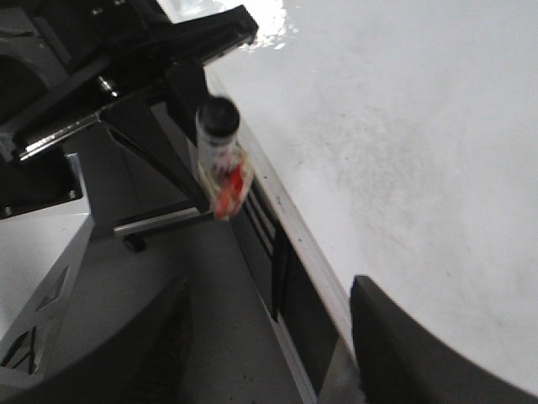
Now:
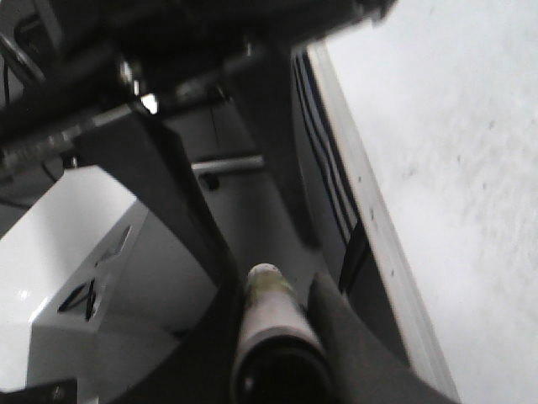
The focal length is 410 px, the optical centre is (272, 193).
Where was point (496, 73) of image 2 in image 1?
[341, 82]
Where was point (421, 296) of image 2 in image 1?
[321, 248]
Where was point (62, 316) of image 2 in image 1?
[7, 371]
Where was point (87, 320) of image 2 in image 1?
[30, 374]
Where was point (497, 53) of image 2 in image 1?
[339, 69]
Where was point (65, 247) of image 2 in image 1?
[3, 297]
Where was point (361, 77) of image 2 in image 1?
[253, 103]
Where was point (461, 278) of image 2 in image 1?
[343, 225]
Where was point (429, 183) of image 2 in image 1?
[313, 167]
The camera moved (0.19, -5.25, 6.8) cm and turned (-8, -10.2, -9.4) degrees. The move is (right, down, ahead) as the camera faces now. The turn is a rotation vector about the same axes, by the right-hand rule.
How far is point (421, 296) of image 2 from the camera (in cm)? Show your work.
Match in image 1: (321, 248)
Lens distortion: small
Corrected for the turn = (321, 248) rotated by (8, 10.2, 9.4) degrees = (391, 205)
Disparity in y = 205 - 296 = -91 px
Pixels from centre = 205 - 193 = 12 px
Depth = (focal length * move down - pixels from centre * move ahead) / disparity = (410 * (-5.25) - 12 * 6.8) / (-91) = (-2152.5 - 81.6) / (-91) = -2234.1 / (-91) = 24.6 cm
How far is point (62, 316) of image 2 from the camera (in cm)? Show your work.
Match in image 1: (7, 371)
Lens distortion: small
Corrected for the turn = (7, 371) rotated by (8, 10.2, 9.4) degrees = (91, 260)
Disparity in y = 260 - 316 = -56 px
Pixels from centre = 260 - 193 = 67 px
Depth = (focal length * move down - pixels from centre * move ahead) / disparity = (410 * (-5.25) - 67 * 6.8) / (-56) = (-2152.5 - 455.6) / (-56) = -2608.1 / (-56) = 46.6 cm
